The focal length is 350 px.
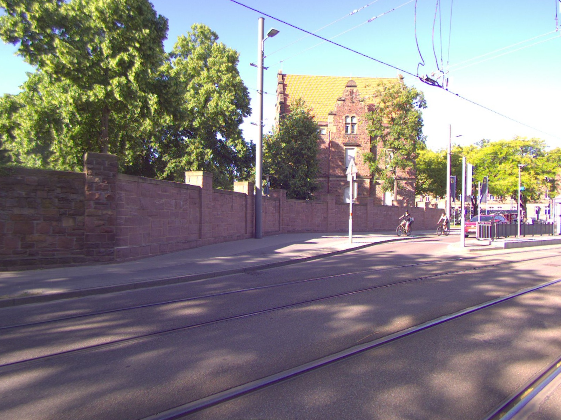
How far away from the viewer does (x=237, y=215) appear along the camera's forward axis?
52.3ft

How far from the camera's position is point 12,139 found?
1437 centimetres

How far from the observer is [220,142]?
33.7 m

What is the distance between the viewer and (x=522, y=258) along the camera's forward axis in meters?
12.6

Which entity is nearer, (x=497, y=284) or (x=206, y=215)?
(x=497, y=284)

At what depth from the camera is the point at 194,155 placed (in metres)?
31.5

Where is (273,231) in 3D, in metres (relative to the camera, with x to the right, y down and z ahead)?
(-0.43, 1.23, 20.20)

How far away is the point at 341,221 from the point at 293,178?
4.73 meters

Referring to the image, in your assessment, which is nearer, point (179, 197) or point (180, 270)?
point (180, 270)

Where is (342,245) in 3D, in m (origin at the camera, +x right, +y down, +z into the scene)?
(2.60, 1.44, 14.85)

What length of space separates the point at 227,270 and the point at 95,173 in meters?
4.14

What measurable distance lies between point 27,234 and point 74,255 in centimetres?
111

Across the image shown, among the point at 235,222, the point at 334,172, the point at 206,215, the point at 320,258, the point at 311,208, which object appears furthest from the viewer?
the point at 334,172

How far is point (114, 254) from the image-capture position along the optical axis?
885cm

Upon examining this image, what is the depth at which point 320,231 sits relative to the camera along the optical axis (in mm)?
22109

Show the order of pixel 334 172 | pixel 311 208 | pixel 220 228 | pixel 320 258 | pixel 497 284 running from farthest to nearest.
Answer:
1. pixel 334 172
2. pixel 311 208
3. pixel 220 228
4. pixel 320 258
5. pixel 497 284

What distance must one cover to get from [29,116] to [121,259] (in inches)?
376

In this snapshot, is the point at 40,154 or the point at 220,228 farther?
the point at 40,154

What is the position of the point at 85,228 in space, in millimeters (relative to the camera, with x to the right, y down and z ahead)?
(-4937, 460, 8493)

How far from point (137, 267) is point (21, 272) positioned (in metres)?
2.36

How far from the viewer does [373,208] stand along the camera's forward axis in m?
28.7

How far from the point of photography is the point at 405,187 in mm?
45557

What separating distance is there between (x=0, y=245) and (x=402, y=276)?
31.0 ft
